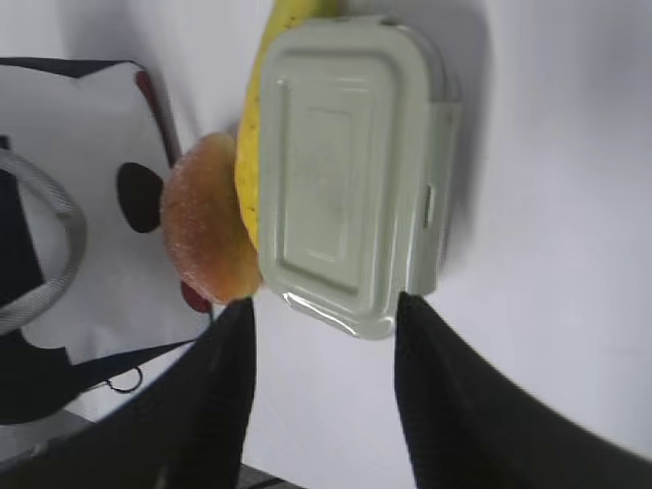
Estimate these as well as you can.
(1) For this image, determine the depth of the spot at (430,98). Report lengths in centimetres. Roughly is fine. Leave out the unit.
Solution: 20
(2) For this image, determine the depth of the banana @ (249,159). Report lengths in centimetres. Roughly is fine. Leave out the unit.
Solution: 31
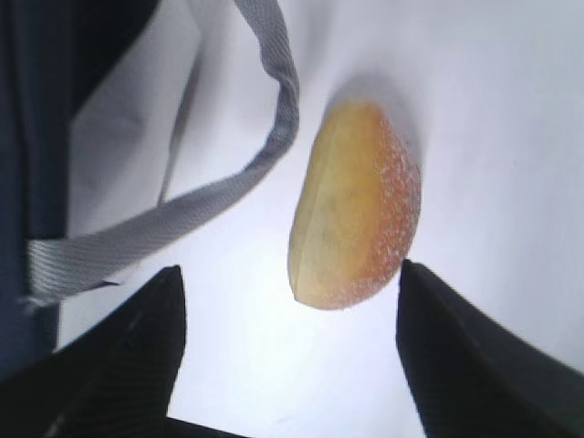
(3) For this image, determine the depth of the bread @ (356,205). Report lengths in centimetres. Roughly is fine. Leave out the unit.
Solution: 21
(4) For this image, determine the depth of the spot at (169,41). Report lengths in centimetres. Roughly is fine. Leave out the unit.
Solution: 26
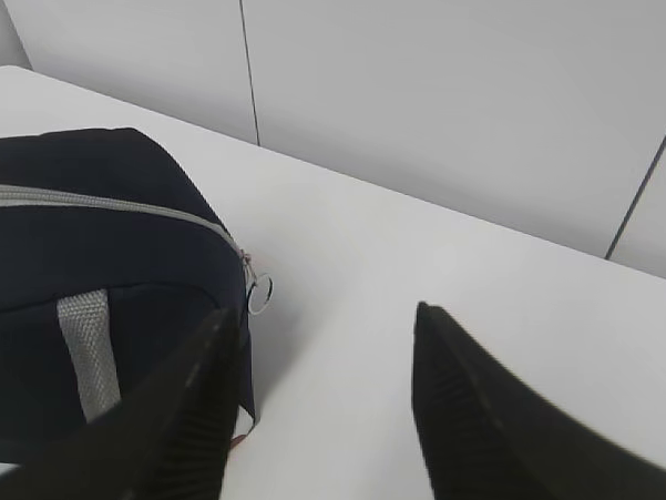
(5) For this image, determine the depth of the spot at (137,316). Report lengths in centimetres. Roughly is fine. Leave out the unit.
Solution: 25
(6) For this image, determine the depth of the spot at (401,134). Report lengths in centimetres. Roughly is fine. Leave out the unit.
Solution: 55
